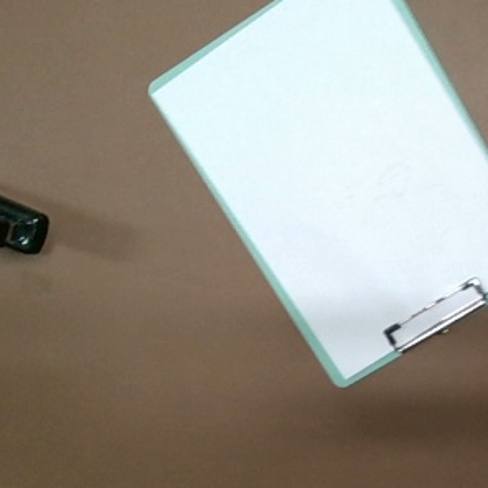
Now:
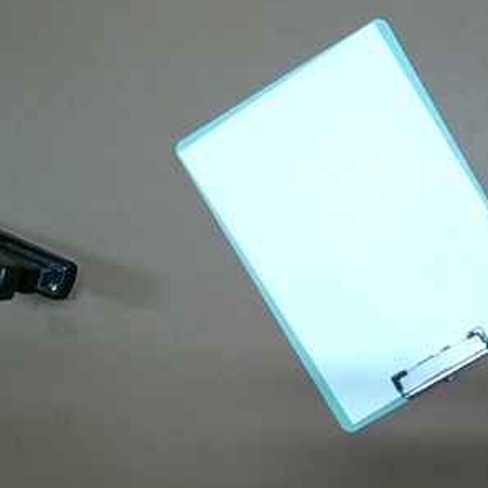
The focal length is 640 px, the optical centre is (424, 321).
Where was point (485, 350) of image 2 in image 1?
[481, 301]
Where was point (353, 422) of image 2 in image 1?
[345, 377]
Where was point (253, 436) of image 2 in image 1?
[242, 392]
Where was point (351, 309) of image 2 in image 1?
[341, 260]
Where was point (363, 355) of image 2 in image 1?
[354, 308]
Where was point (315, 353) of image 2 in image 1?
[304, 306]
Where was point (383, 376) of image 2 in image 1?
[375, 330]
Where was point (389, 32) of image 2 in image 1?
out of view
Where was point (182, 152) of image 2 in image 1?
[155, 93]
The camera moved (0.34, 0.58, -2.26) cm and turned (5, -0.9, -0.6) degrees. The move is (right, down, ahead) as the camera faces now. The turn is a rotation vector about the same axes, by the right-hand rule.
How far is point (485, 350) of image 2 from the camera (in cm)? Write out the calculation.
Match in image 1: (481, 301)
Lens distortion: small
With the camera's turn undone = (481, 301) rotated by (-5, 0.9, 0.6) degrees = (491, 358)
Parallax in y = 358 - 350 = 8 px, too small to triangulate
Depth by eye ≈ 58.0 cm
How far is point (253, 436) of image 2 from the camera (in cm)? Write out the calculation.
Match in image 1: (242, 392)
Lens distortion: small
With the camera's turn undone = (242, 392) rotated by (-5, 0.9, 0.6) degrees = (249, 447)
Parallax in y = 447 - 436 = 11 px
Pixels from centre = 447 - 321 = 126 px
Depth = (focal length · move down - pixels from centre · move ahead) / parallax = (640 · 0.58 - 126 · (-2.26)) / 11 = (371.2 - (-284.76)) / 11 = 655.96 / 11 = 59.6 cm
